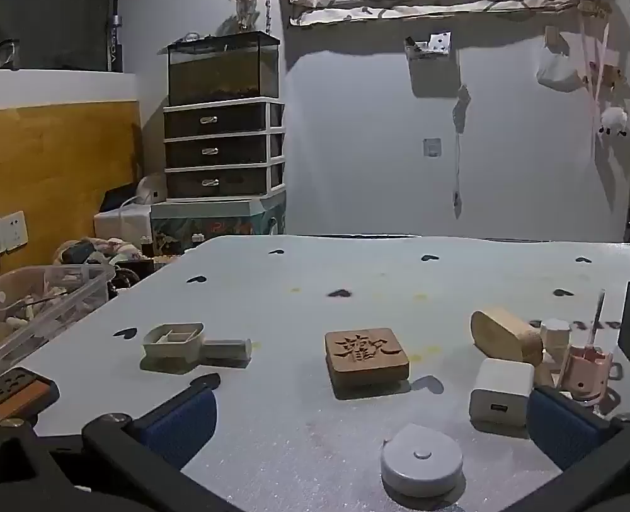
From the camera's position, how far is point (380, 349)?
0.405 meters

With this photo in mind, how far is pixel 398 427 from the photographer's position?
32.5 cm

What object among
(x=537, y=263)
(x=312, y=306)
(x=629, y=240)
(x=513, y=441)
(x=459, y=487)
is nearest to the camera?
(x=459, y=487)

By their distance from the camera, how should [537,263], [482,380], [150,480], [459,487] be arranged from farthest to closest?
[537,263] > [482,380] > [459,487] > [150,480]

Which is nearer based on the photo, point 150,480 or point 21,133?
point 150,480

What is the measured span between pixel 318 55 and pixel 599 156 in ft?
3.091

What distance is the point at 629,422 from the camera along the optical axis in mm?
79

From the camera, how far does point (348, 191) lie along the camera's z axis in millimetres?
1495

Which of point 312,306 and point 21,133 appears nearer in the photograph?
point 312,306

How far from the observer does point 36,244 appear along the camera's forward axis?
1.126 m

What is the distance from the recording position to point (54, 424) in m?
0.334

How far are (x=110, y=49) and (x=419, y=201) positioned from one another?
1.224 m

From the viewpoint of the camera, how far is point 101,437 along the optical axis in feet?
0.278

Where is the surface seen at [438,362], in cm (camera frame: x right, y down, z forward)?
(11.1, 9.7, 41.2)

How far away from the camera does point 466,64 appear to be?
129.6cm

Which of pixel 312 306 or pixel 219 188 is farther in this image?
pixel 219 188

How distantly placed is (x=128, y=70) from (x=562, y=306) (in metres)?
1.616

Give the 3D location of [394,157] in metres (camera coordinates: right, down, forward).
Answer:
(0.242, -0.307, 1.438)

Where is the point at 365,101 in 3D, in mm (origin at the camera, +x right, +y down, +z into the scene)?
(149, -482, 1407)

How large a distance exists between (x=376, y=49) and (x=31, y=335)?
1223 mm

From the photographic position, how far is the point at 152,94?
1551mm

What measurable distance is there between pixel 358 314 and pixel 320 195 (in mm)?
1023

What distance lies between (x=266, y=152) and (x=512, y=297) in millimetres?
919
